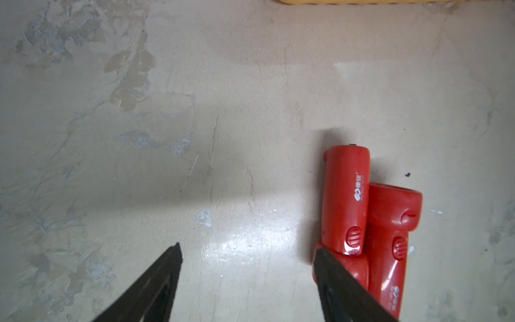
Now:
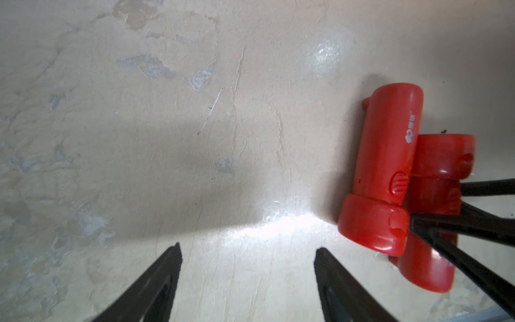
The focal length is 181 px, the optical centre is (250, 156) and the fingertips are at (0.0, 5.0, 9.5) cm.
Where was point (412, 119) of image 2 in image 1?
[358, 179]
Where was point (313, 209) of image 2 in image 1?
[284, 252]
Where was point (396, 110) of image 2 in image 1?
[346, 170]
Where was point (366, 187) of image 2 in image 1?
[328, 239]
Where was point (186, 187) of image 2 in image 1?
[171, 237]
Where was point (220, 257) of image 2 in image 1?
[202, 295]
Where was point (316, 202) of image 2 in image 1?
[287, 246]
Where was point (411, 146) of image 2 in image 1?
[361, 203]
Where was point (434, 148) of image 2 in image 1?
[384, 202]
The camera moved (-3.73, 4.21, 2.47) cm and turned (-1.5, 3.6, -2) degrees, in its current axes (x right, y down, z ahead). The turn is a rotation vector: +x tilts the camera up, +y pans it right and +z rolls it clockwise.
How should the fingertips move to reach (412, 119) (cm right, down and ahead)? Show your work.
Match in image 1: (358, 179)
Lens distortion: small
Corrected for the turn = (358, 179) rotated by (1.5, -3.6, 2) degrees = (342, 177)
Disparity in x = 342 - 412 = -70 px
Pixels from centre = 342 - 250 = 92 px
Depth = (focal length × move right - pixels from centre × move ahead) / disparity = (181 × (-3.73) - 92 × 2.47) / (-70) = (-675.13 - 227.24) / (-70) = -902.37 / (-70) = 12.9 cm
Right of the camera ≈ 11.7 cm
Down from the camera ≈ -2.5 cm
Offset = (right, down, depth) - fingertips = (11.7, -2.5, 12.9) - (0.0, 5.0, 9.5) = (11.7, -7.5, 3.4) cm
Between the fingers? no
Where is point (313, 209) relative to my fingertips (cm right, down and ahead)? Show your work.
Match in image 1: (284, 252)
Lens distortion: small
Corrected for the turn = (284, 252) rotated by (1.5, -3.6, 2) degrees = (269, 246)
Disparity in x = 269 - 313 = -44 px
Pixels from centre = 269 - 250 = 19 px
Depth = (focal length × move right - pixels from centre × move ahead) / disparity = (181 × (-3.73) - 19 × 2.47) / (-44) = (-675.13 - 46.93) / (-44) = -722.06 / (-44) = 16.4 cm
Right of the camera ≈ 5.8 cm
Down from the camera ≈ 4.5 cm
Offset = (right, down, depth) - fingertips = (5.8, 4.5, 16.4) - (0.0, 5.0, 9.5) = (5.8, -0.5, 6.9) cm
Between the fingers? no
